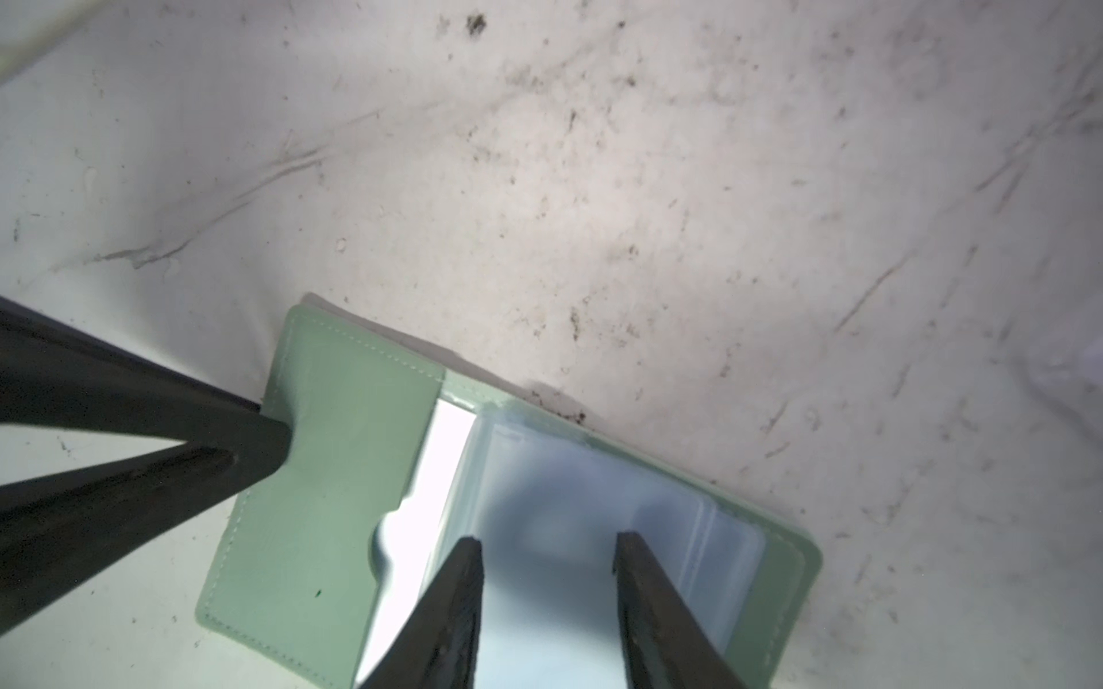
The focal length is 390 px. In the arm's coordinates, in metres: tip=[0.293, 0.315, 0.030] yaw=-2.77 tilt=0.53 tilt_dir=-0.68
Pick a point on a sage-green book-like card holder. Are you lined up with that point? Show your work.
Sage-green book-like card holder: pixel (289, 594)
Going straight down, the gripper lands at: (556, 538)
Gap right in the picture ≈ -0.094 m
Gap up in the picture ≈ -0.032 m
Picture right, in the arm's axes = (cos(yaw), sin(yaw)) = (cos(-2.77), sin(-2.77)) = (-0.932, -0.363)
Picture up, in the arm's axes = (-sin(yaw), cos(yaw)) = (0.363, -0.932)
Move = gap right * picture right + gap up * picture up = -0.094 * (-0.932, -0.363) + (-0.032) * (0.363, -0.932) = (0.076, 0.064) m
Goal = tip + move = (0.293, 0.315) + (0.076, 0.064) = (0.369, 0.379) m
Distance to move = sqrt(0.076^2 + 0.064^2) = 0.099 m
Lined up (within 0.02 m)? 0.099 >= 0.02, so no
